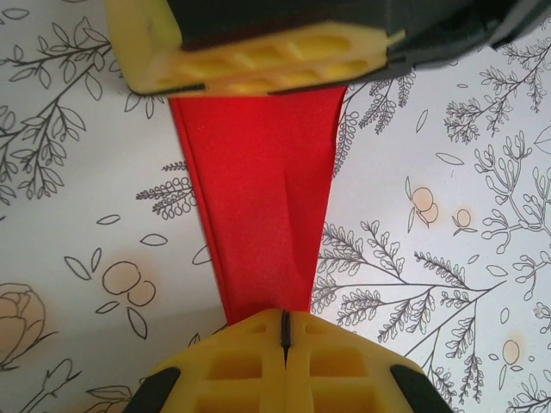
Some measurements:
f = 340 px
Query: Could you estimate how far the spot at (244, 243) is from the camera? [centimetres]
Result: 9.5cm from the camera.
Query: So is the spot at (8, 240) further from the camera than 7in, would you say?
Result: No
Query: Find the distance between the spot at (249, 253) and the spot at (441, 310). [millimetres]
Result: Roughly 74mm in a straight line.
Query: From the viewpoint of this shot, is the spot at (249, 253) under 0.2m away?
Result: Yes
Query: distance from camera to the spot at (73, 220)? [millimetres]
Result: That's 82mm.
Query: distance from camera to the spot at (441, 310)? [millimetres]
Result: Approximately 118mm.
